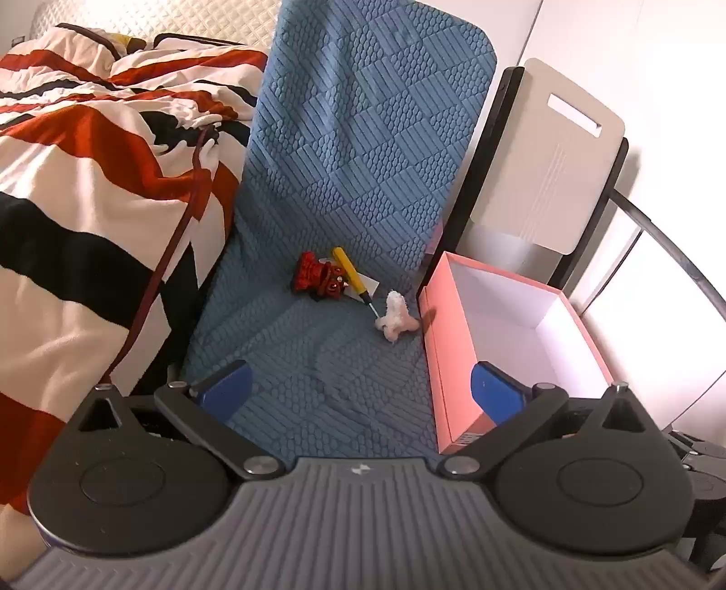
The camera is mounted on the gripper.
### which one closer to camera, the blue textured chair seat at column 317, row 363 or the yellow-handled screwdriver at column 350, row 274?
Looks like the blue textured chair seat.

### Which has the larger distance to the camera, the open pink box at column 447, row 363 or point column 166, row 51?
Point column 166, row 51, by depth.

### What's the camera depth reading for point column 527, row 349?
Somewhere near 66.1 cm.

